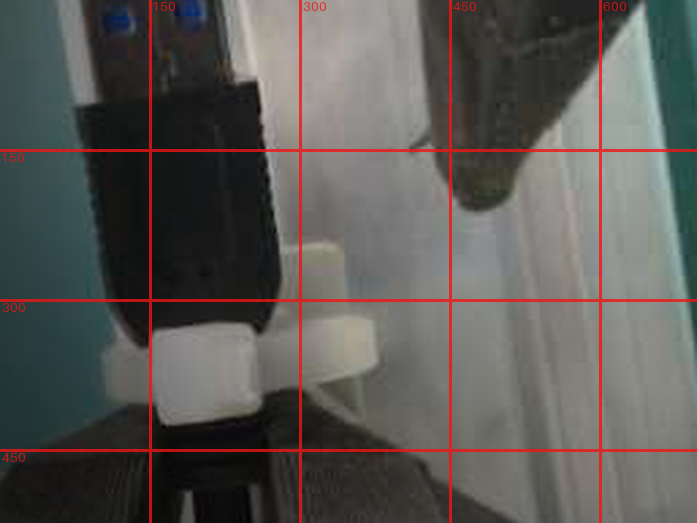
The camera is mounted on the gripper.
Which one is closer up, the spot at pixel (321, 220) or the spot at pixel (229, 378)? the spot at pixel (229, 378)
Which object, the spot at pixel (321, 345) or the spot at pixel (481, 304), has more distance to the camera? the spot at pixel (481, 304)
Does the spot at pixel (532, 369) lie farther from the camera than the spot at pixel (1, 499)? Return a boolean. true
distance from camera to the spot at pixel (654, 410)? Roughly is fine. 19 cm
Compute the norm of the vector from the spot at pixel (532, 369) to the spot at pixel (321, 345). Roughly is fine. 4 cm
